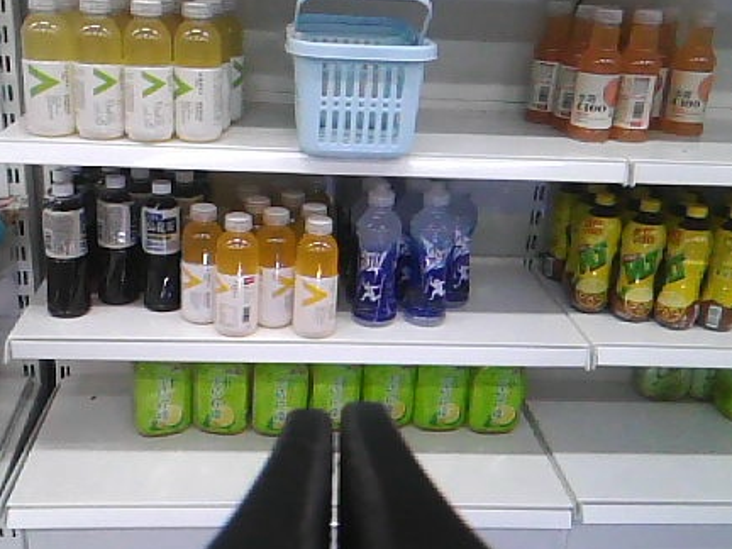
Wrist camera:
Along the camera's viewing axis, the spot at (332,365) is 1.43 meters out.
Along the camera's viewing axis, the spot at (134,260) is 1.32 meters out.
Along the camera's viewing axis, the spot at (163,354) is 1.24 meters out.
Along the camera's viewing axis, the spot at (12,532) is 1.27 meters out.
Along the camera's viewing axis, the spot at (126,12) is 1.12 meters out.
